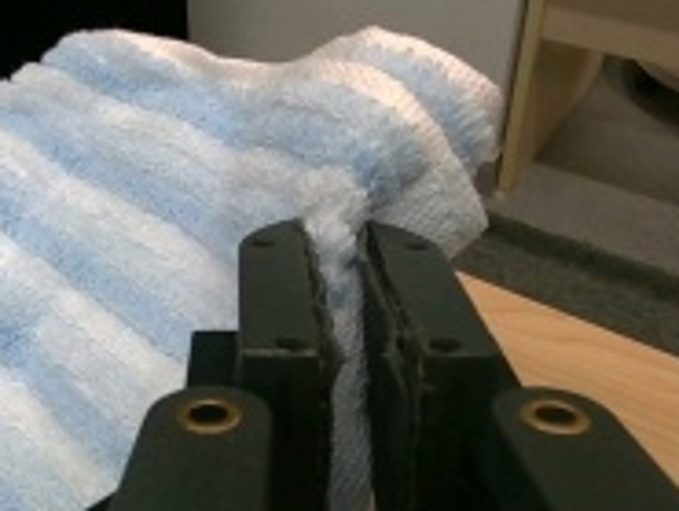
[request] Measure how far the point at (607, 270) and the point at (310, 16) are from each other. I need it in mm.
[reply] Roughly 712 mm
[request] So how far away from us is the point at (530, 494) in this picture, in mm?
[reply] Roughly 63 mm
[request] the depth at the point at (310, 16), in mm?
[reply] Roughly 1519 mm
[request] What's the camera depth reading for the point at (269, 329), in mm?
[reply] Roughly 83 mm
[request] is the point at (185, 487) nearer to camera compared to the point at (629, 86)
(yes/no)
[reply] Yes
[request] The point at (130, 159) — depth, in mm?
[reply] Roughly 162 mm
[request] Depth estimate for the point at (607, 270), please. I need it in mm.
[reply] Roughly 1431 mm
